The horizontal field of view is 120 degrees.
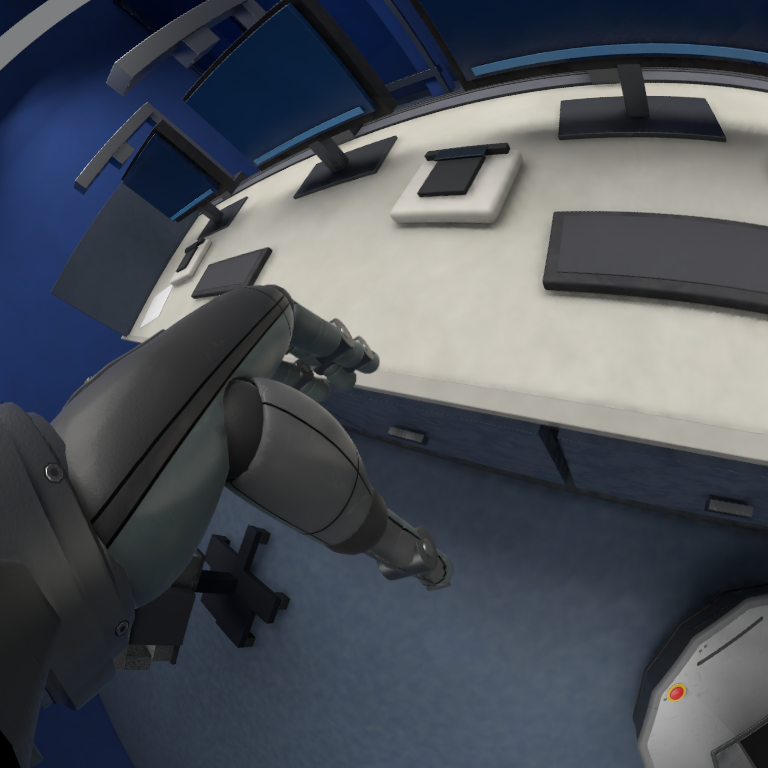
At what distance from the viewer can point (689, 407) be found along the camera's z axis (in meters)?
0.312

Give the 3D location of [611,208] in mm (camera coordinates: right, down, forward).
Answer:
(364, -281, 460)

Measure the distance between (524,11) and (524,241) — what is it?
0.452m

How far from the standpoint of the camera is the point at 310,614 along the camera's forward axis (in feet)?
4.171

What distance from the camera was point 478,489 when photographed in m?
1.153

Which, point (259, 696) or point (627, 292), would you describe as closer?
point (627, 292)

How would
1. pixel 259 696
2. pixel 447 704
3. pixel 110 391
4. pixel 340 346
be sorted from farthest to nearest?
pixel 259 696, pixel 447 704, pixel 340 346, pixel 110 391

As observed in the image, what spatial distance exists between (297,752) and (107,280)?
253.6cm

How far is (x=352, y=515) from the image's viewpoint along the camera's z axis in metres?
0.105

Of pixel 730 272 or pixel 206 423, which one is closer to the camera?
pixel 206 423

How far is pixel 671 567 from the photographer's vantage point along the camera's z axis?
0.716 metres

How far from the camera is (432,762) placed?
0.761m

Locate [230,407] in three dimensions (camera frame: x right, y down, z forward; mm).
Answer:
(-36, 6, 82)

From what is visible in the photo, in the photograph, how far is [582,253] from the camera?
1.433ft

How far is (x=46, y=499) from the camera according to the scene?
3.7 centimetres

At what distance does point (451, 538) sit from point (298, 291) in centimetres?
89.9

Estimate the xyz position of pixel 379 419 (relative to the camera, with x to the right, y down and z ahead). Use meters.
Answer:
(-0.011, 0.090, 0.926)

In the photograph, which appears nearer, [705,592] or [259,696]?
[705,592]

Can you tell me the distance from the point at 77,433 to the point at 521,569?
3.848ft

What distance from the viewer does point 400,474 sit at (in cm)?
133.6

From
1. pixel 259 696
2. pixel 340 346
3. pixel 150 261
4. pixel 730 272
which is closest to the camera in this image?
pixel 340 346

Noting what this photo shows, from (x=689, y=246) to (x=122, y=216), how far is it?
2368mm

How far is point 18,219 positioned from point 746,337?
420.2cm
